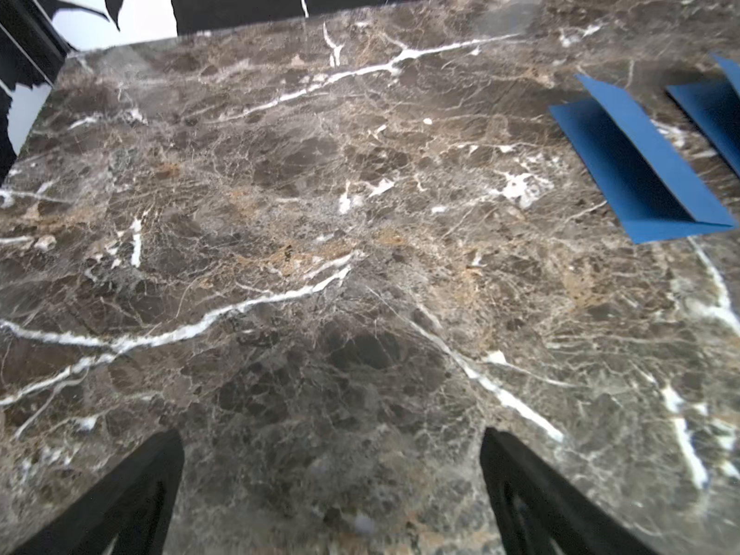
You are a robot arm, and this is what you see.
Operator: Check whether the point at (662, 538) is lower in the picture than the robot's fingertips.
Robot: yes
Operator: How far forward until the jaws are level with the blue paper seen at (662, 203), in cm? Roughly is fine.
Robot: 12
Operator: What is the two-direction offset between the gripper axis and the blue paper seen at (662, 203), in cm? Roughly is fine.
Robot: 20 to the right and 4 up
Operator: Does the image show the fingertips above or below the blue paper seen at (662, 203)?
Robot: below
